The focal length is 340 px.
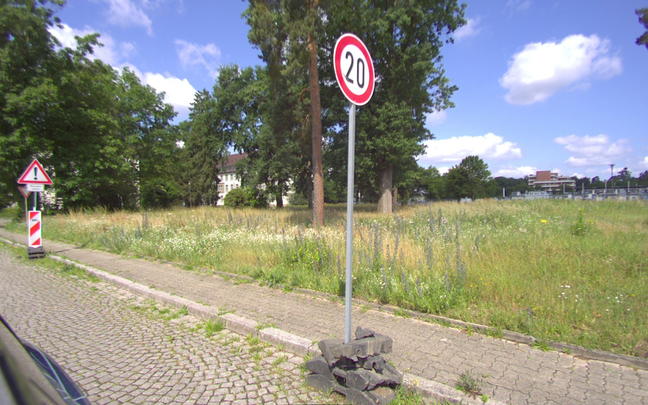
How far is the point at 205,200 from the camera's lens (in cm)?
7090

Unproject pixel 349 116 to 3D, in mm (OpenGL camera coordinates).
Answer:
(266, 707, -2896)

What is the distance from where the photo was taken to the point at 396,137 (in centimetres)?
2667

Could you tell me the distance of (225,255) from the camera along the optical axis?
7882 millimetres

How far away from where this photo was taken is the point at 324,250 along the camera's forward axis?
5.80m

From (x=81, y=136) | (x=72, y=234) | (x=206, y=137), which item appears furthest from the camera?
(x=206, y=137)

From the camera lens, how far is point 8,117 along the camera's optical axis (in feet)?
75.4

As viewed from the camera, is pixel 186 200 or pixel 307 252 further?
pixel 186 200

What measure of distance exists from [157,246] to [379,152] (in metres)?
20.2

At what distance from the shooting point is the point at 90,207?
26.4m

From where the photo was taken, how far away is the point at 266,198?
55.7 m

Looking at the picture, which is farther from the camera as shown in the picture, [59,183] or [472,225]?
[59,183]

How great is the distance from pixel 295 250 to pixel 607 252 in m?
6.58

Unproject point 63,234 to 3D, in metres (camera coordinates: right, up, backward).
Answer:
(-11.31, -1.41, -14.92)

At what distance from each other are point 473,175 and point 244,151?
51.2 meters

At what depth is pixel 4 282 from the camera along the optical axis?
7442mm

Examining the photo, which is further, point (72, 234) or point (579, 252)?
point (72, 234)

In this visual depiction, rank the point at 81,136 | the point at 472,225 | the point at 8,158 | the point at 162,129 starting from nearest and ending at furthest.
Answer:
the point at 472,225 < the point at 8,158 < the point at 81,136 < the point at 162,129

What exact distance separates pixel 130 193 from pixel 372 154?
24153 millimetres

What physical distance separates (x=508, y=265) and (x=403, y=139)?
25.0 meters

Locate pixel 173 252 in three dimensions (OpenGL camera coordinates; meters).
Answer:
(-3.52, -1.19, -8.15)

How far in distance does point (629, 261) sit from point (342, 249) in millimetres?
5607

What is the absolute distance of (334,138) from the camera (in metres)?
29.9
